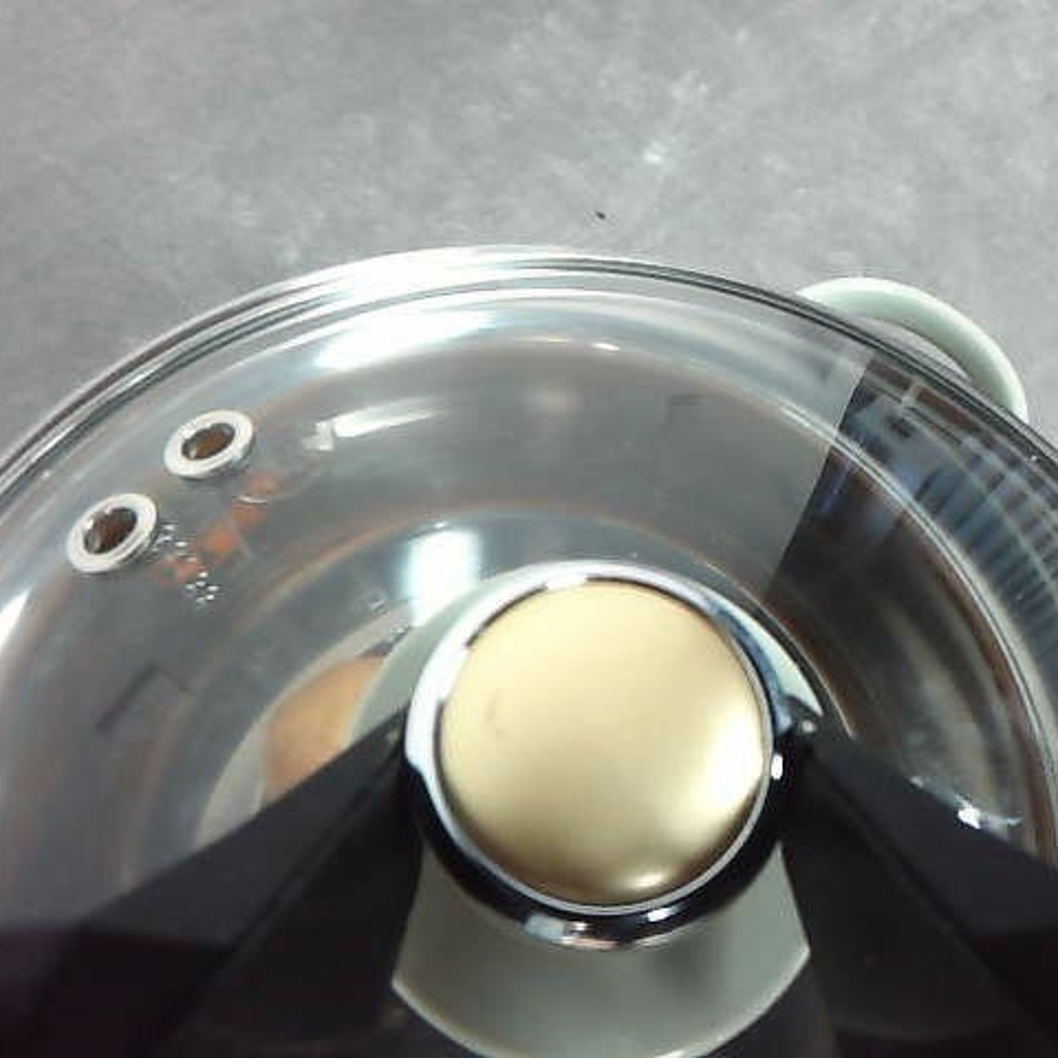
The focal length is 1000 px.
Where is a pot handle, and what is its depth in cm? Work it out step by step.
Location: (904, 307)
Edges: (834, 277), (1021, 382)
Span in the image = sqrt((1021 - 834)^2 + (382 - 277)^2) = 214 px
Real span: about 5.2 cm
Distance from the camera = focal length * real span / span in the image = 1000 * 5.2 / 214 = 24.3 cm
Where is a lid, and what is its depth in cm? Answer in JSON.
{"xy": [150, 622], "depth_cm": 18.8}
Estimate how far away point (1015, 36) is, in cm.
46.9
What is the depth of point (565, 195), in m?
0.407
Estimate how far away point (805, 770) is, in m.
0.110
